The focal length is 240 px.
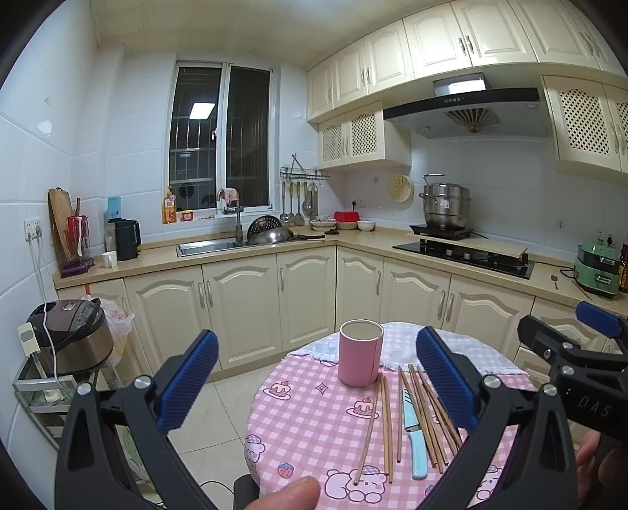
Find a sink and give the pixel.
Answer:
(208, 246)

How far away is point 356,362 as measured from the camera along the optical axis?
1.316ft

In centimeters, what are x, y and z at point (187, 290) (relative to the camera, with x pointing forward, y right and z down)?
(110.1, -65.5, 14.2)

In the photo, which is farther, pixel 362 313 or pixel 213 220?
pixel 213 220

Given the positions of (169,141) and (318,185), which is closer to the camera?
(169,141)

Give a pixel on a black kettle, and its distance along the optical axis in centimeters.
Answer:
(126,239), 104.5 centimeters

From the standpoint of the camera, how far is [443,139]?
52.71 inches

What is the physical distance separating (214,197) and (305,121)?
1.032 meters

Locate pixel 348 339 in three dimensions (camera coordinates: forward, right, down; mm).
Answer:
(399, 56, 132)

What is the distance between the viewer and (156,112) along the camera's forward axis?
3.877 ft

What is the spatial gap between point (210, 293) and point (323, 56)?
6.673 ft

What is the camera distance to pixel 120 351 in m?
0.830

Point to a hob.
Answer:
[467,255]

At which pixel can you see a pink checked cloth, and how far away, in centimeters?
(314, 423), 32.7 centimeters

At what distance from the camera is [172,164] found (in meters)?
1.444

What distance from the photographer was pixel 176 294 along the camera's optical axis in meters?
1.069

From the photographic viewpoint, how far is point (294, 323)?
153.2 centimetres

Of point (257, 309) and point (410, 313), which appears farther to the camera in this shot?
point (257, 309)

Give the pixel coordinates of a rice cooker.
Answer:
(72, 333)

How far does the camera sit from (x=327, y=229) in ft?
6.390

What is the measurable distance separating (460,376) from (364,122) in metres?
1.805

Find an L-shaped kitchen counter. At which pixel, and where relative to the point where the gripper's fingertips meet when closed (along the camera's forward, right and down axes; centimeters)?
(251, 251), offset (113.8, -34.8, -9.3)

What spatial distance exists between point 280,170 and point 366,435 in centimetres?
190.5
